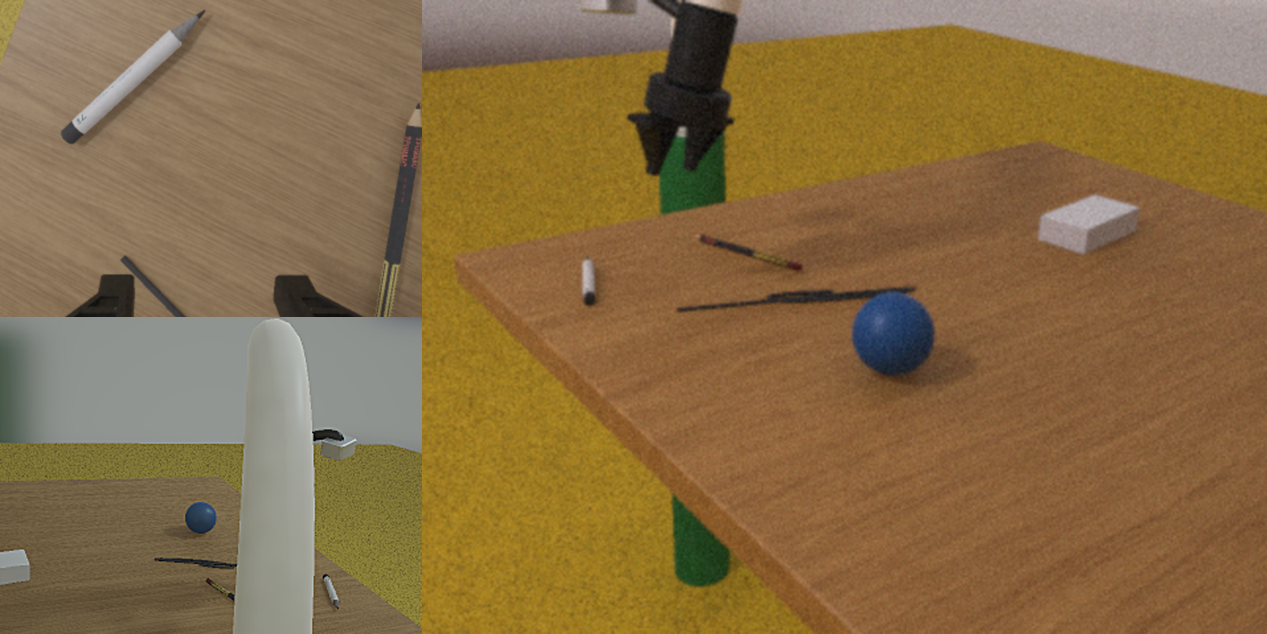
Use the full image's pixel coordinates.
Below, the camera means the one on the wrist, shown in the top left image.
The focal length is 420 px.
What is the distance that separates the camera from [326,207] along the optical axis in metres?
0.242

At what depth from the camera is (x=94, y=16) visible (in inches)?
8.84

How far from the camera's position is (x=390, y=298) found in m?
0.243

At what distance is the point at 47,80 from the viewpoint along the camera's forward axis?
9.16 inches

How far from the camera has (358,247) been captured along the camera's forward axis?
246mm

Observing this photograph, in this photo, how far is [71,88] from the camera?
9.19 inches

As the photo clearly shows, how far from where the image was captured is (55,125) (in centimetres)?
23.8

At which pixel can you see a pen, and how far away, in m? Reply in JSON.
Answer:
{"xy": [128, 80], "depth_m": 0.221}

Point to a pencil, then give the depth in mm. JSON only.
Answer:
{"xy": [399, 218], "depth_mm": 235}

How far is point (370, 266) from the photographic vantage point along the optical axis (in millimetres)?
248
